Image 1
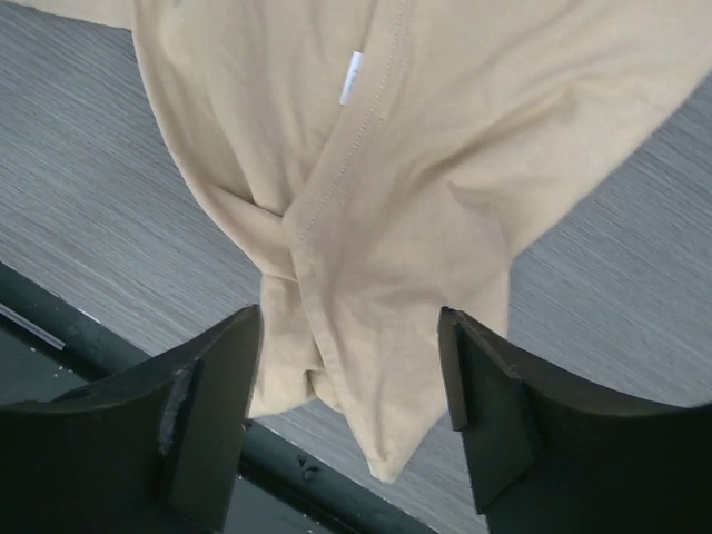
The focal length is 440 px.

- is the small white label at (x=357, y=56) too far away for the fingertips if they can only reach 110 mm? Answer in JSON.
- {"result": true}
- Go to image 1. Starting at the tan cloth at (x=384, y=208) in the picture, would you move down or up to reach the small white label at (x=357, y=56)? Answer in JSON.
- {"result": "up"}
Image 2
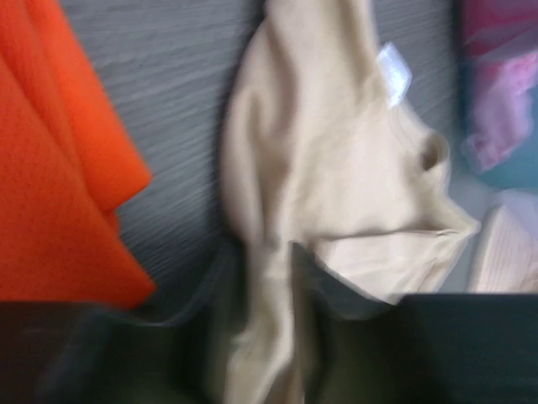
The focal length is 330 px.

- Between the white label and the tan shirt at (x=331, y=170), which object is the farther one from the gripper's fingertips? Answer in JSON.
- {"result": "white label"}
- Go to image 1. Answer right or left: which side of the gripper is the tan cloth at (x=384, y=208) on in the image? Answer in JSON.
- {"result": "right"}
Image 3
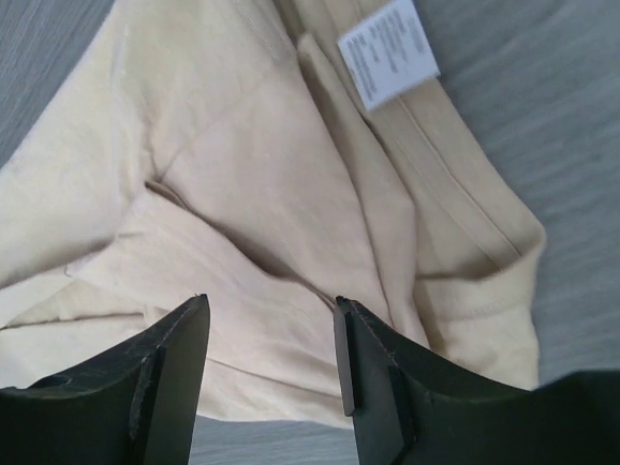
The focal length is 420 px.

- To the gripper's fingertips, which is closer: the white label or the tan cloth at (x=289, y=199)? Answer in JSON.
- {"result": "tan cloth"}
